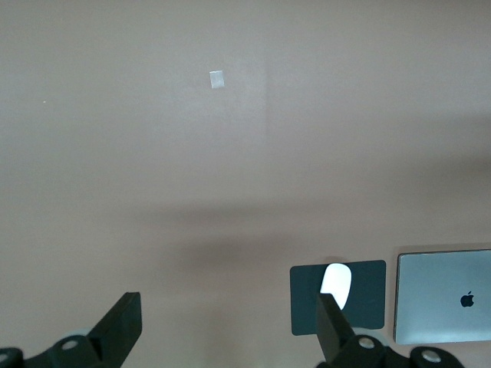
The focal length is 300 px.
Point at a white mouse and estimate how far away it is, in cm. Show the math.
Pixel: (336, 282)
Edge pixels: (322, 281), (350, 289)
Span in pixels = √((350 - 322)² + (289 - 281)²) = 29 px
Real span ≈ 6.3 cm
Distance from the camera = focal length × real span / span in pixels = 300 × 6.3 / 29 = 65.2 cm
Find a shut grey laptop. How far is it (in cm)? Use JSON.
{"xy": [444, 295], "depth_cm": 64.7}
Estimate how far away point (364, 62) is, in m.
0.565
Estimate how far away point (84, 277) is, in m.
0.614
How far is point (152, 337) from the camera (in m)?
0.642
